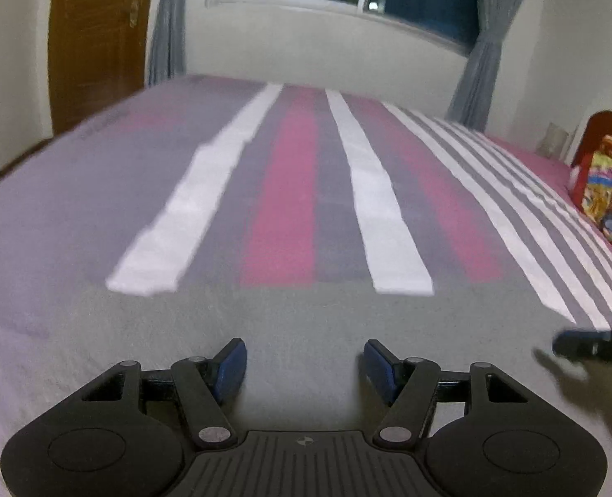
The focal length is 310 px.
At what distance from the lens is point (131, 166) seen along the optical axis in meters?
0.35

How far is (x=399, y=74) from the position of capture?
1607 mm

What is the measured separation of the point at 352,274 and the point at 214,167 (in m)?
0.23

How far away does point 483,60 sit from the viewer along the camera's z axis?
1.42 m

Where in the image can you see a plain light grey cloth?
(305, 316)

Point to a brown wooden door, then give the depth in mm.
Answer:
(95, 48), 1290 mm

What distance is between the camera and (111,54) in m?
1.34

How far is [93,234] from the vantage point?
0.797 feet

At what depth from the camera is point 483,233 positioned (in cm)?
35.9

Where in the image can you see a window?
(409,7)

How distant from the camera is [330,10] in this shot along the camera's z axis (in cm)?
138.9

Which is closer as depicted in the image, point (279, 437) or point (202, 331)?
point (279, 437)

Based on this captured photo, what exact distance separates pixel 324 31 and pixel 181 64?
2.720 feet

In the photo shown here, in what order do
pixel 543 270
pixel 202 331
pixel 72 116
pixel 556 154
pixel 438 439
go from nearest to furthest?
pixel 438 439
pixel 202 331
pixel 543 270
pixel 556 154
pixel 72 116

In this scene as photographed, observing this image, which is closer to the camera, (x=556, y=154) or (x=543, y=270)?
(x=543, y=270)

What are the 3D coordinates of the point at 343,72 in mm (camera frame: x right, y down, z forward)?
(219, -1036, 1601)

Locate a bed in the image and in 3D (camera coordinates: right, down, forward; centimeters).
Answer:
(58, 242), at (-23.5, -1.0, 22.4)

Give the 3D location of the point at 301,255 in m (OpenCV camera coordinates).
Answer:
(-0.004, 0.006, 0.265)

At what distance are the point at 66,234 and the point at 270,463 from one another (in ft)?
0.98

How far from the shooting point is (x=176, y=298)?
17.7 cm

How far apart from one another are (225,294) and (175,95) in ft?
2.37
